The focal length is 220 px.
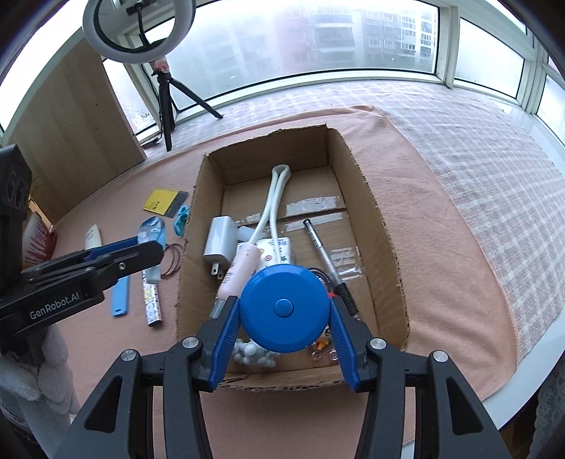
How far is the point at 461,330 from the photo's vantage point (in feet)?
0.495

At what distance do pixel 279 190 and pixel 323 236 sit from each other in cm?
7.0

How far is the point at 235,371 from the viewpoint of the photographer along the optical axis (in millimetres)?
177

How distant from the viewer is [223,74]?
42.0cm

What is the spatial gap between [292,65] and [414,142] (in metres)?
0.384

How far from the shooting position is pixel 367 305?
0.182 metres

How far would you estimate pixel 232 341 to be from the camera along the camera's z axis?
9.2cm

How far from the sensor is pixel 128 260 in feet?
0.344

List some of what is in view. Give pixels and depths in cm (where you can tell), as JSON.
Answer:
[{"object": "white charger", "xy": [221, 241], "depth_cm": 20.7}, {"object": "white cable", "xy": [273, 208]}, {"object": "lighter", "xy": [152, 300], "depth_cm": 22.0}, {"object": "cardboard box", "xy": [367, 197], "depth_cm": 17.6}, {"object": "pink tube", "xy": [238, 269], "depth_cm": 17.3}, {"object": "pen", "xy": [323, 256], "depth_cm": 21.0}]

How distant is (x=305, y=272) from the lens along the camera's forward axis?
0.367 feet

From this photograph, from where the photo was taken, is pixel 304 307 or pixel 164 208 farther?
pixel 164 208

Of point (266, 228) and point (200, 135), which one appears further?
point (200, 135)

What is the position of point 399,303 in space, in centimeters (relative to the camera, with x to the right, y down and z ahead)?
(7.9, 4.0, 13.1)

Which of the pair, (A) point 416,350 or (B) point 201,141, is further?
(B) point 201,141

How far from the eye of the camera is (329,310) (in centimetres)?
10.9

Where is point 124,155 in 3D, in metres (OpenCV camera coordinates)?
(-0.389, -0.220, 0.395)

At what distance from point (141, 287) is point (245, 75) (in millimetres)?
542

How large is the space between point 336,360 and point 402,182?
22.9 cm
